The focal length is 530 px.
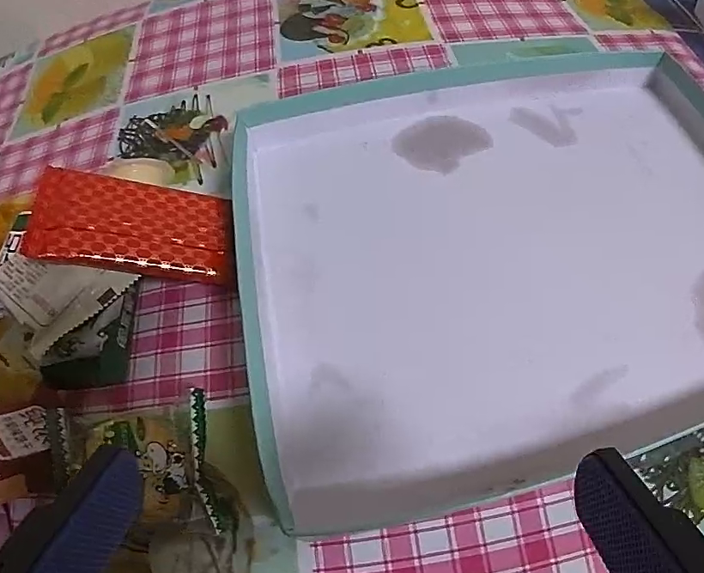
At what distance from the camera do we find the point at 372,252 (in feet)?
0.859

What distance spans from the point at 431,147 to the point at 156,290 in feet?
0.567

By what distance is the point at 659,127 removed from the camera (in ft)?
0.953

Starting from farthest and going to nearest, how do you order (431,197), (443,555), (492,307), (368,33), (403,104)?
1. (368,33)
2. (403,104)
3. (431,197)
4. (492,307)
5. (443,555)

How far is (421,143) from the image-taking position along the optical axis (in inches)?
11.75

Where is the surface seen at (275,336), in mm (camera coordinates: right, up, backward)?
(-35, -23, -242)

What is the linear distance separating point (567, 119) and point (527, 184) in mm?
67

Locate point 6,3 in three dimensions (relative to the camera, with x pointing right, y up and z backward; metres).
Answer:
(-0.368, 0.303, -0.415)

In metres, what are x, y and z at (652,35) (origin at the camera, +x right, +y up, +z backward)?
(0.248, 0.209, -0.351)

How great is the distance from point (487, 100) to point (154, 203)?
0.679 ft

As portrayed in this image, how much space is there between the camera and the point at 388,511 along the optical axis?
0.642 feet

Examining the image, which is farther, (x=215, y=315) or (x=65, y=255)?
(x=215, y=315)

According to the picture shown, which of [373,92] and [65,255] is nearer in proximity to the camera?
[65,255]

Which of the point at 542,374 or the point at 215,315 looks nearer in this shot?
the point at 542,374

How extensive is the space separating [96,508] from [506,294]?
202mm

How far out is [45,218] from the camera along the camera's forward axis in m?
0.223

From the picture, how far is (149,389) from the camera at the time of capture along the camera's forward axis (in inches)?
9.34

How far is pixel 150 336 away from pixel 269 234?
81mm

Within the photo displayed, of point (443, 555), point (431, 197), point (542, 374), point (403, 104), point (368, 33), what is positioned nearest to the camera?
point (443, 555)

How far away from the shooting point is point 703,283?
229 mm

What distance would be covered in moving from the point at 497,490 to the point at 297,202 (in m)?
0.179

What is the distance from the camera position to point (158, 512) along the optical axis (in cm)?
18.4

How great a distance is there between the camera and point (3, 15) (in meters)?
0.425
